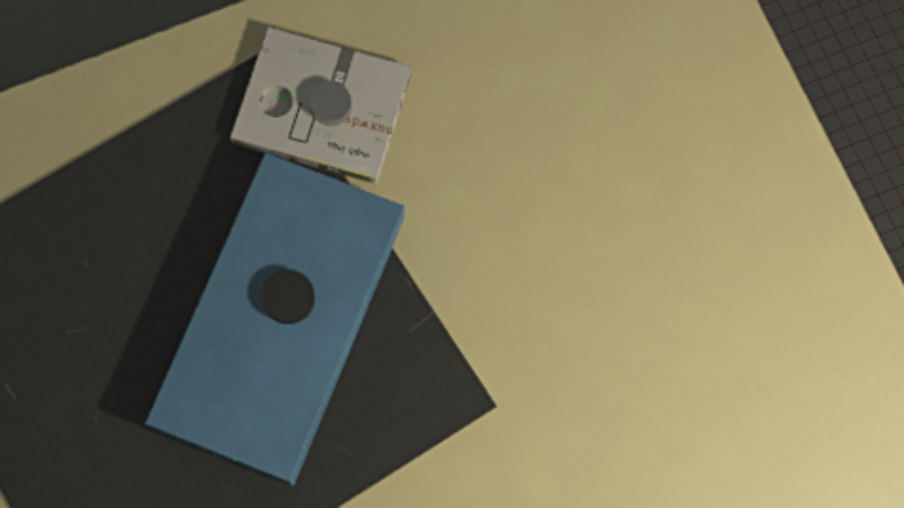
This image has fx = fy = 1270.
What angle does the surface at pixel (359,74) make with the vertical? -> 90 degrees
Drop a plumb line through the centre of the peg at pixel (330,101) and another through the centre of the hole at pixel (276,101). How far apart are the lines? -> 34 mm
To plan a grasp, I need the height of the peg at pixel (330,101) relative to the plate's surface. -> 9 mm
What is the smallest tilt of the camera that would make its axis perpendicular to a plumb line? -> 74 degrees
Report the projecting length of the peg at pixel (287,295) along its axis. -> 7 mm
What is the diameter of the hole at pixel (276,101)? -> 21 mm
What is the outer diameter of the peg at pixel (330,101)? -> 25 mm
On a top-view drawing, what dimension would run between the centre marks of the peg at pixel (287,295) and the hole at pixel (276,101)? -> 130 mm
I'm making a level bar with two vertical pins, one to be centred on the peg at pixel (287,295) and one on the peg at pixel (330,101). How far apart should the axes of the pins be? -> 128 mm
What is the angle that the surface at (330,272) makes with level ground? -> 0 degrees
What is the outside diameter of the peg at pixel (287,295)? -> 31 mm
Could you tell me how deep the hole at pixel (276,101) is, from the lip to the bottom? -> 9 mm
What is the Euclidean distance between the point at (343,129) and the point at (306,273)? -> 99 mm
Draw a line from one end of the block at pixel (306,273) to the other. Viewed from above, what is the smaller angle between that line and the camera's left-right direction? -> 69 degrees
